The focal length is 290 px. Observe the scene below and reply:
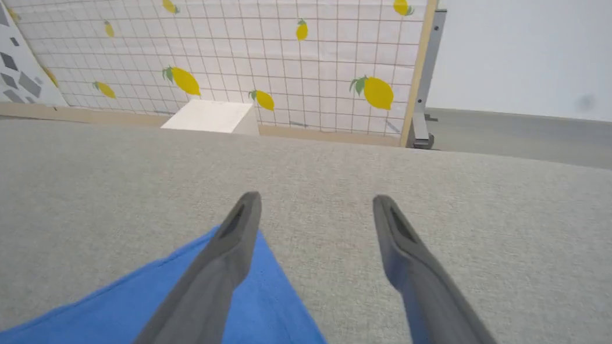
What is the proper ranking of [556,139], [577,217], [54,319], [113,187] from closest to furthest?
[54,319], [577,217], [113,187], [556,139]

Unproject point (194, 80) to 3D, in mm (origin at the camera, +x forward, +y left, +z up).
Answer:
(894, 343, 283)

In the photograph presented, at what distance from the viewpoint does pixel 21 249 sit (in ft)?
0.788

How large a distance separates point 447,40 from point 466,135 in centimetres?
30.9

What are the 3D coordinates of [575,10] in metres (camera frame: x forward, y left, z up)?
(0.691, -0.676, 0.406)

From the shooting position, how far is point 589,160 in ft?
2.649

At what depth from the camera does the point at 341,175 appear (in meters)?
0.301

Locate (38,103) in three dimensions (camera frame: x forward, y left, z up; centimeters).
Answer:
(114.3, 108.3, 27.7)

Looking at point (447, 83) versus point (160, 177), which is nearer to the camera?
point (160, 177)

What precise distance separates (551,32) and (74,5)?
1323 millimetres

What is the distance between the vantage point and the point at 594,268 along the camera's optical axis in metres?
0.205

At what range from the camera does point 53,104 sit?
3.668 feet

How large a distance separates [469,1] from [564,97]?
42.0cm

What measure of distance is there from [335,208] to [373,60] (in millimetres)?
573

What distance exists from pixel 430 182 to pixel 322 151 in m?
0.122

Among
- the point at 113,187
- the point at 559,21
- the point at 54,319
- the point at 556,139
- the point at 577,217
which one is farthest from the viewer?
the point at 556,139

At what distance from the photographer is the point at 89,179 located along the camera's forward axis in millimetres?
311

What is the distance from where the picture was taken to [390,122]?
82.0 cm

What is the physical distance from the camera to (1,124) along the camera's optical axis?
0.444 m

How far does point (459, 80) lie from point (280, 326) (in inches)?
36.53

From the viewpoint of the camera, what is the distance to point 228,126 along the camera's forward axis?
80.2cm

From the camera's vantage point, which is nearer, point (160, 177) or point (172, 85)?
point (160, 177)

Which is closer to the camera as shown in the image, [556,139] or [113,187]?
[113,187]
